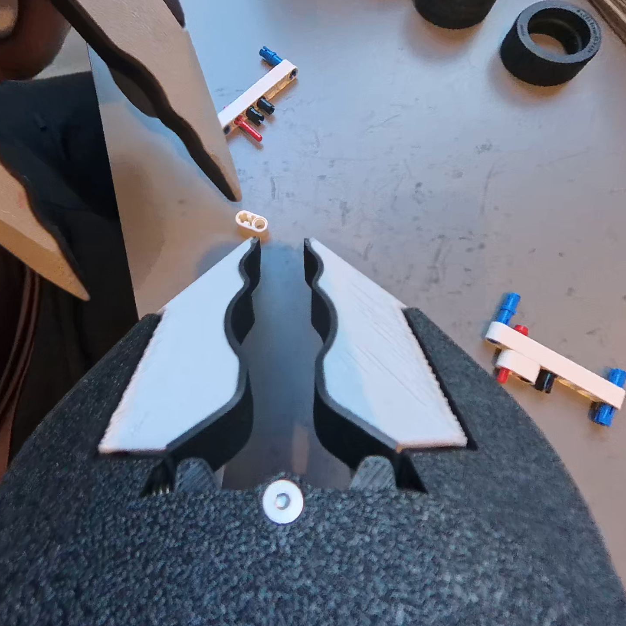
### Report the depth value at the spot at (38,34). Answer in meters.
It's 0.118 m away.

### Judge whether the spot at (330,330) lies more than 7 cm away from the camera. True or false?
true

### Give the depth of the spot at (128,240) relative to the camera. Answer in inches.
6.2 in, roughly.

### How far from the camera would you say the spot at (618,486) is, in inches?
Around 6.1 in.

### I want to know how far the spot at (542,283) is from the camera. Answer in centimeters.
16.6 cm or so.

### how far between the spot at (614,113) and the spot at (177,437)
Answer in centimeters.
approx 24.9 cm

